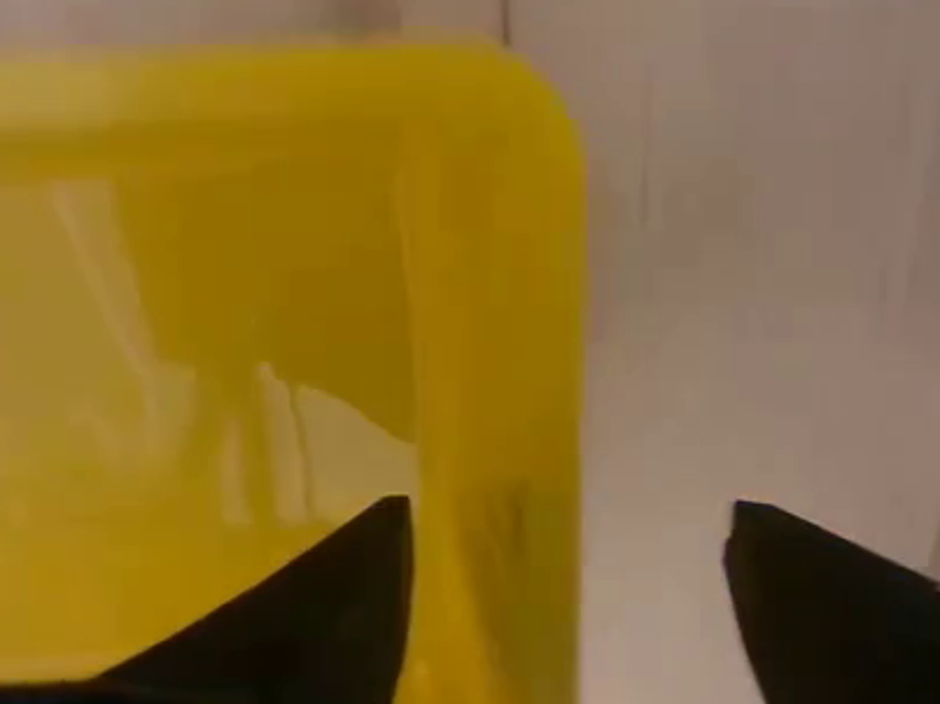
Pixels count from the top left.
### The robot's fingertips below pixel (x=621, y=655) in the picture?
No.

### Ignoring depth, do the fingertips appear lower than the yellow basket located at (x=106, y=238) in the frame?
Yes.

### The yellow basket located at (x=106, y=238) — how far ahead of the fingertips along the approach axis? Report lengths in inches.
1.1 in along the approach axis.

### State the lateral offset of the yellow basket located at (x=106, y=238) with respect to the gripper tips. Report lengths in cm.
From here, 7.6 cm to the left.

